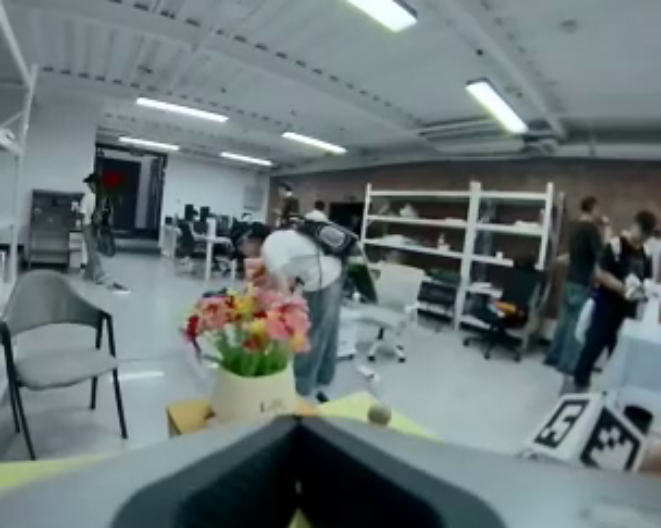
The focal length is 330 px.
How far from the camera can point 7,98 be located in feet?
10.30

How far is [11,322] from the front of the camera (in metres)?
1.01

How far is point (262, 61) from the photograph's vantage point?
2.93m

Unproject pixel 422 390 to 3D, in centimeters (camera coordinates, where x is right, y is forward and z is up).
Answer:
(76.2, 257.1, -102.1)

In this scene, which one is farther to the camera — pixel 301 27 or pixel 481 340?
pixel 481 340

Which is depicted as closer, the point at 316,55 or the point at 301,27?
the point at 301,27

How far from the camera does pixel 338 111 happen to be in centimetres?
451.4

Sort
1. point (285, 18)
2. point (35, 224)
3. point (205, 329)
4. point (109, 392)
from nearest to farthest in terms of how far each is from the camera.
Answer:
point (205, 329) < point (109, 392) < point (285, 18) < point (35, 224)

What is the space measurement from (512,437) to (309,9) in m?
3.54

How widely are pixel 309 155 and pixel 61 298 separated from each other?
4662mm

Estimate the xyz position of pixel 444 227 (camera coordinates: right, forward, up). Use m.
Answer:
(1.758, 4.963, 0.560)

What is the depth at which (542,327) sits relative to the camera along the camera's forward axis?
414.5cm

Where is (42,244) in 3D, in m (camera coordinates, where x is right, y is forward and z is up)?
(-4.375, 3.889, 0.281)

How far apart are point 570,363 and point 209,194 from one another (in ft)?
16.88

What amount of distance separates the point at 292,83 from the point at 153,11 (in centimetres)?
160.9

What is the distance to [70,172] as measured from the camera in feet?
12.95

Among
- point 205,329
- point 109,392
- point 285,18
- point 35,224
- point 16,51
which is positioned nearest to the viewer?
point 205,329

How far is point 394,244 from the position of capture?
525.2 cm

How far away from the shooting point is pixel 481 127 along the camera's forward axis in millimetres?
4149

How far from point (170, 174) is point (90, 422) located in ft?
12.79

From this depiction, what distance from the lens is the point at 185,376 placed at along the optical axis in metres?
2.13

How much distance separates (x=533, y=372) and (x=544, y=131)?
2.88 metres
